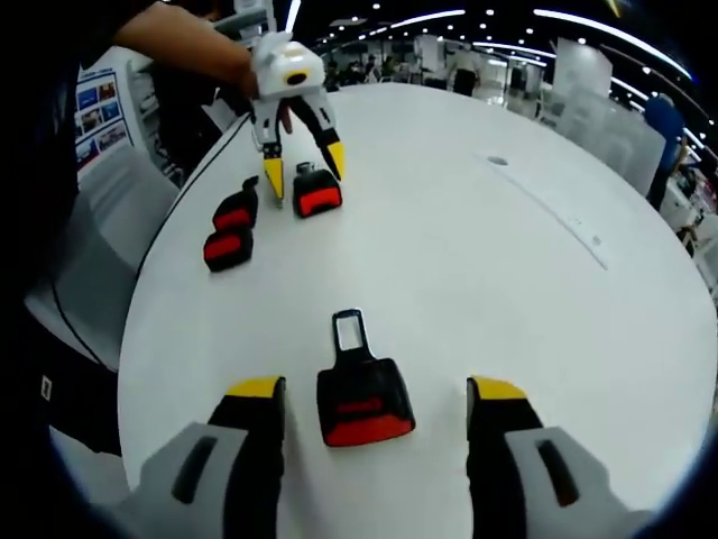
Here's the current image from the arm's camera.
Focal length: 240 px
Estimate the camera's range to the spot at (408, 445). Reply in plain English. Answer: The z-distance from the camera to the spot at (408, 445) is 11.3 cm.
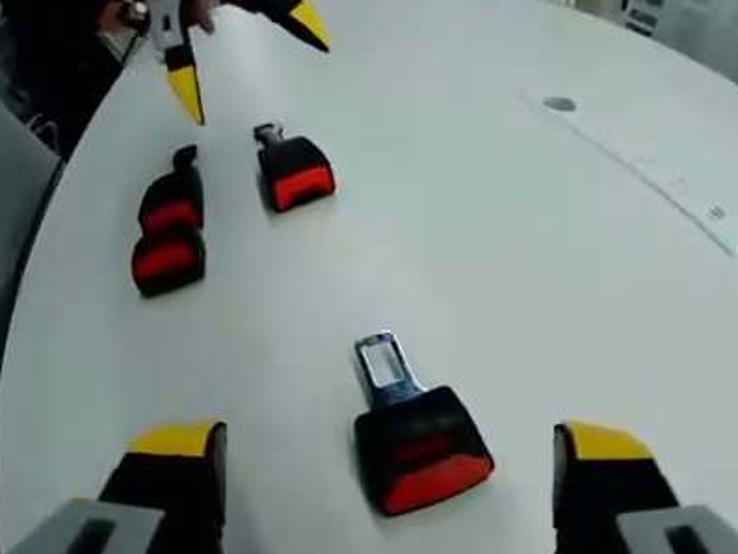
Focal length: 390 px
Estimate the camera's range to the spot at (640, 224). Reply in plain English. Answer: The z-distance from the camera to the spot at (640, 224) is 24.2 cm.
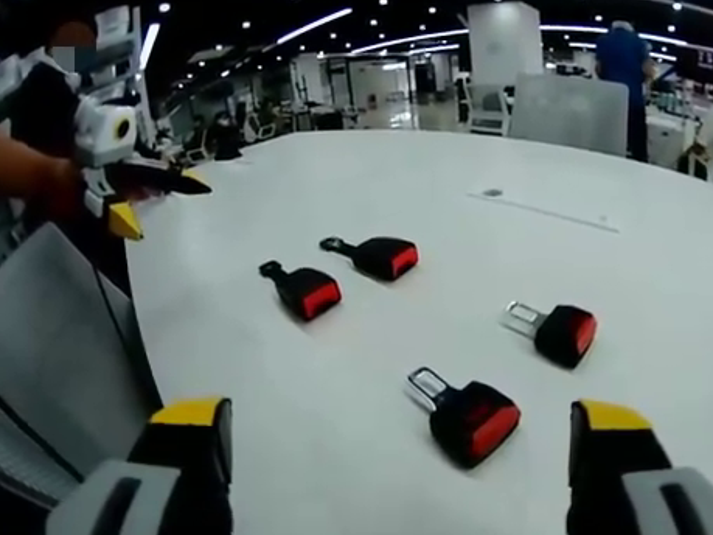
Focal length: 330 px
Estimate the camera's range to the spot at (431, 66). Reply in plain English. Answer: The z-distance from the camera to the spot at (431, 66) is 523.3 cm.
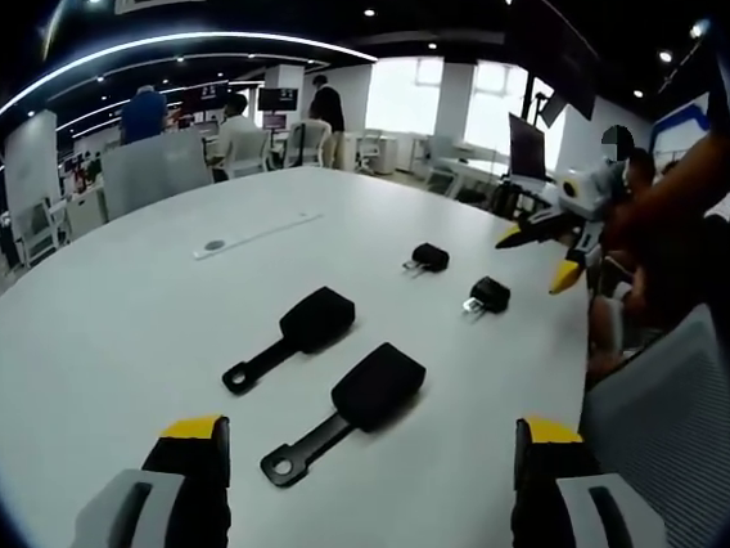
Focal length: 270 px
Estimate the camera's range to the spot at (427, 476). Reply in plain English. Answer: The z-distance from the camera to the spot at (427, 476) is 16.3 cm.
